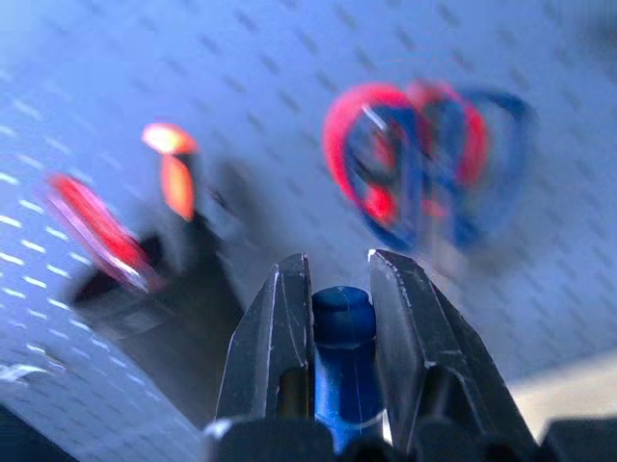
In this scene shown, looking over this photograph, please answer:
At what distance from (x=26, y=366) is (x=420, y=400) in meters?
0.397

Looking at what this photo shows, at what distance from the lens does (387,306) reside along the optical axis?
88 millimetres

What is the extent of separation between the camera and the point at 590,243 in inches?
9.78

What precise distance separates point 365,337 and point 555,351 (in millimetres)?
273

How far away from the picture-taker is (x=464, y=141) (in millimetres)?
218

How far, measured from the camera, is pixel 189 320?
0.193 metres

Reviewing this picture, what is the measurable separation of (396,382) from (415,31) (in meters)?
0.193

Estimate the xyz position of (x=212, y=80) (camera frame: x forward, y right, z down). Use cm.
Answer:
(22.1, -5.6, -9.0)

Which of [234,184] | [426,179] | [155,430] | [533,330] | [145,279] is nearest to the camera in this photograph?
[145,279]

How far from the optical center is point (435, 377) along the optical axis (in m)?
0.065

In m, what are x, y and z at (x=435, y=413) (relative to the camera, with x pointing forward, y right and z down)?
(0.066, 0.022, 0.031)

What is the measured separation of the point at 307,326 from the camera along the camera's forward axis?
0.072m

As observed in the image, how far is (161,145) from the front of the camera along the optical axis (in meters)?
0.201

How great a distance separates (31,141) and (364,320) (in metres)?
0.258

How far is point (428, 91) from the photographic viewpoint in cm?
21.4

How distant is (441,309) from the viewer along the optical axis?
0.075m

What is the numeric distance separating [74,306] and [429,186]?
0.650 ft

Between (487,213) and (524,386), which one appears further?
(524,386)

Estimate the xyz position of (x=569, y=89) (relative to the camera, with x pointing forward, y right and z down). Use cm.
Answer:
(20.9, 14.5, -8.1)

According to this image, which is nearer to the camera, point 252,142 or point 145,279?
point 145,279

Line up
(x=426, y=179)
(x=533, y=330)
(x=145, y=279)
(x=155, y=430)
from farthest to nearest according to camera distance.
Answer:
(x=155, y=430)
(x=533, y=330)
(x=426, y=179)
(x=145, y=279)

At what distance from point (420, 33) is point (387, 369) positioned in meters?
0.188

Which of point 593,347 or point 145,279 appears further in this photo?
point 593,347
